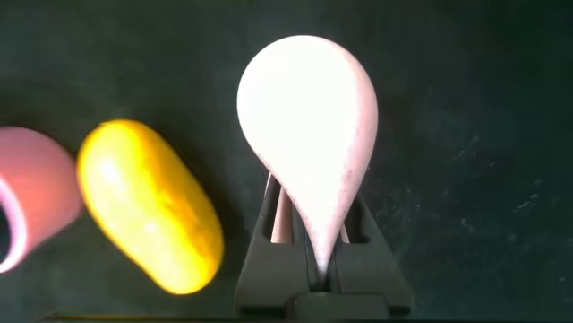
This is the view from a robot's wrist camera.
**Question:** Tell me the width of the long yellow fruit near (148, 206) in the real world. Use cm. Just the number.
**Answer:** 6.1

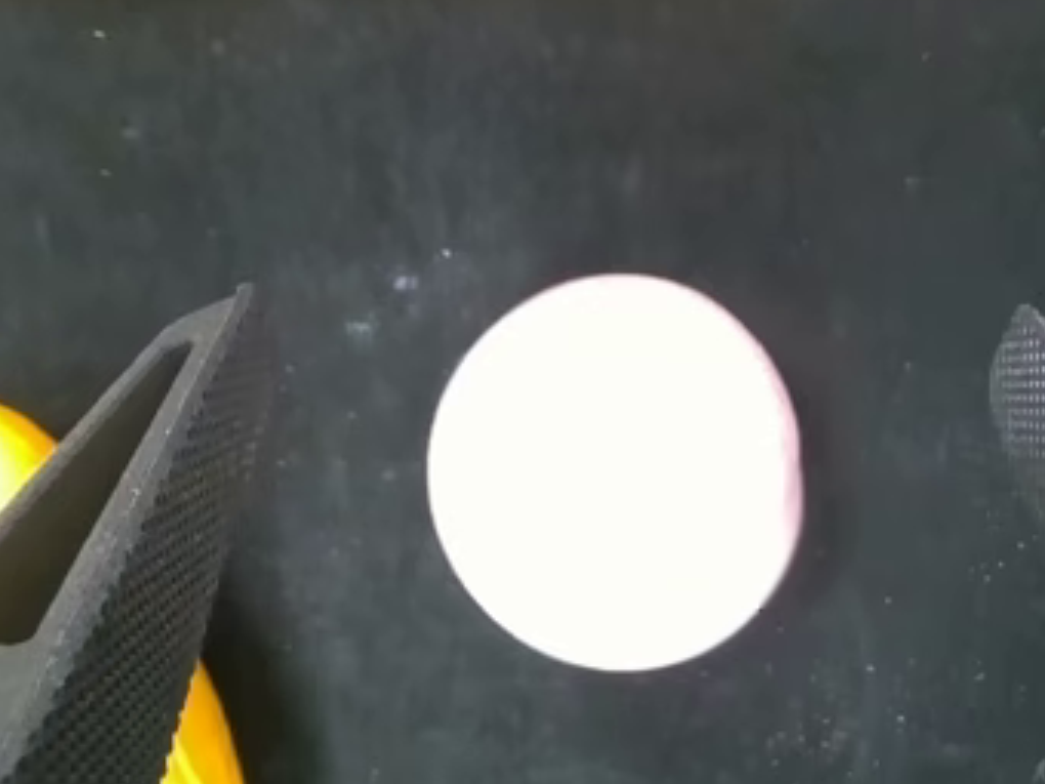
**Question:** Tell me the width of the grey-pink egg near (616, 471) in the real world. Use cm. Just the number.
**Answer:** 6.2

